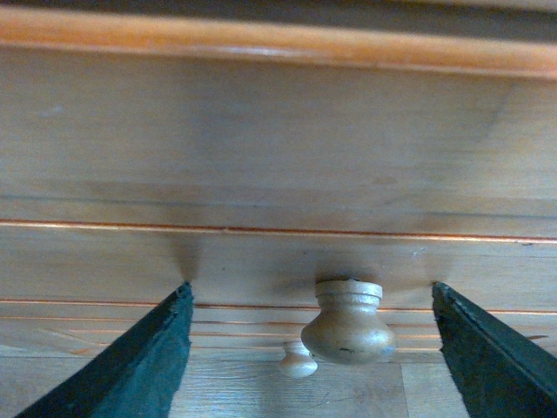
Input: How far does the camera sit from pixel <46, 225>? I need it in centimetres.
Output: 6.5 cm
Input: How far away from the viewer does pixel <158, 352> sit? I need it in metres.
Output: 0.077 m
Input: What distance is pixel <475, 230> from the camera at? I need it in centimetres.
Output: 6.6 cm
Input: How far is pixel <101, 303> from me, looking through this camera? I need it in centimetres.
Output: 12.2 cm
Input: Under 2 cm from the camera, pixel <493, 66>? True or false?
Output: false
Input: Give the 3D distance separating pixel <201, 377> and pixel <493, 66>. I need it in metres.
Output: 0.407 m
